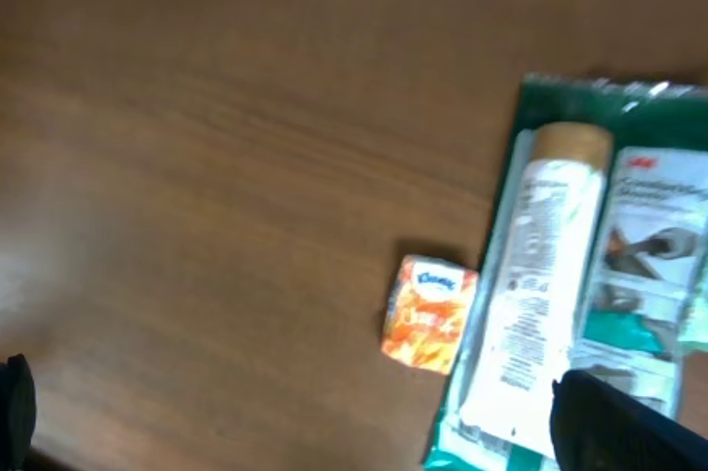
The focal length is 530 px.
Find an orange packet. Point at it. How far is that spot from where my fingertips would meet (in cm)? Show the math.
Where the fingertips would meet: at (278, 399), depth ≈ 9.5 cm
Orange packet: at (434, 291), depth ≈ 37.6 cm
Ahead = object depth - fingertip depth = 37.6 - 9.5 = 28.1 cm
Right of the fingertips ≈ 11.1 cm
Down from the fingertips ≈ 2.6 cm
Total distance = √(ahead² + right² + down²) = √(28.1² + 11.1² + 2.6²) = 30.3 cm
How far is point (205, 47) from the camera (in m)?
0.46
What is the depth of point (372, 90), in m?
0.43
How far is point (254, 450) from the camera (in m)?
0.42
